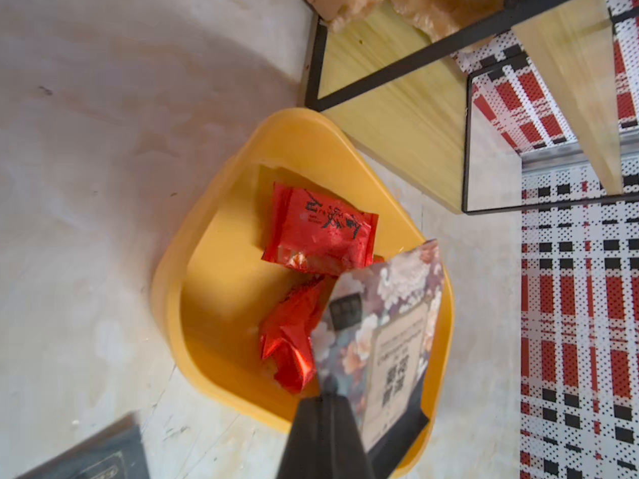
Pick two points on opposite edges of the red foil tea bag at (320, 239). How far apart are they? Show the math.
Actual size: about 5.5 cm
Endpoints: (315, 272), (328, 195)
Size in pixels = sqrt((328 - 315)^2 + (272 - 195)^2) = 78 px
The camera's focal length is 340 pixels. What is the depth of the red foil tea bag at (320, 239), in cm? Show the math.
Distance from the camera = focal length * actual size / size in pixels = 340 * 5.5 / 78 = 24.0 cm
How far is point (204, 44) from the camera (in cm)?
23.3
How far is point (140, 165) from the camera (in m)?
0.200
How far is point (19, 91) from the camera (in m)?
0.165
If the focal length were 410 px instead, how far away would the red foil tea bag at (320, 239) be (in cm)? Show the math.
Distance from the camera = focal length * actual size / size in pixels = 410 * 5.5 / 78 = 28.9 cm
